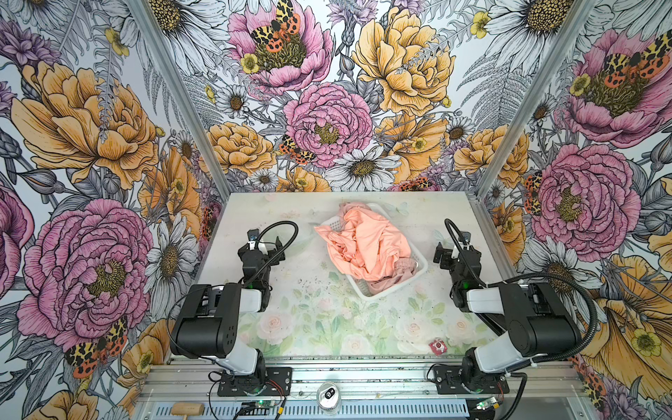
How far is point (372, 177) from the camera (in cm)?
121.6
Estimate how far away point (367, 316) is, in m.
0.878
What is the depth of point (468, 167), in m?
1.177
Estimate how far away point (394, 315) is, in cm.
88.2
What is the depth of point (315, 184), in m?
1.245
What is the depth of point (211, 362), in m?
0.501
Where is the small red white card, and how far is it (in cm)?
(438, 347), 76.4 cm
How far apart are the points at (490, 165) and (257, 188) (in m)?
1.055
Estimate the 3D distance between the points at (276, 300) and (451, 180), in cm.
92.2
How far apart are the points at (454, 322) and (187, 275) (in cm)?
94.1
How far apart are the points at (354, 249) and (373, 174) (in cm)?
43.5
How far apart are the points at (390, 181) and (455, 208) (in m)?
0.313
